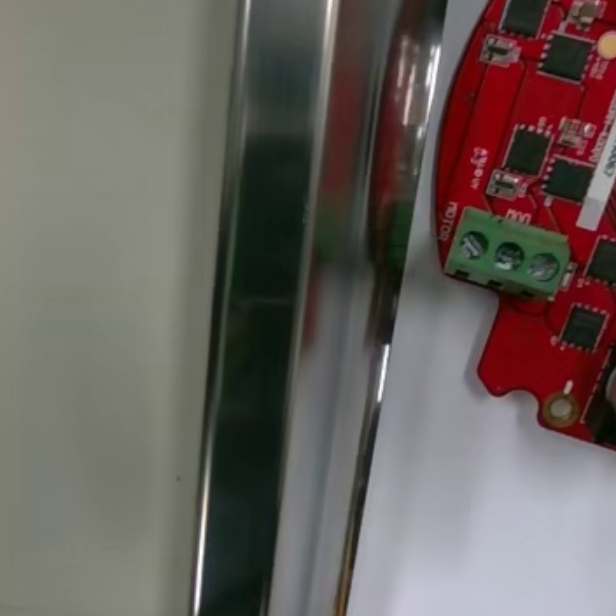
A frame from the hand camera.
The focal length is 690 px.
How long is the green connector located at <497, 252>?
0.015 meters or so.
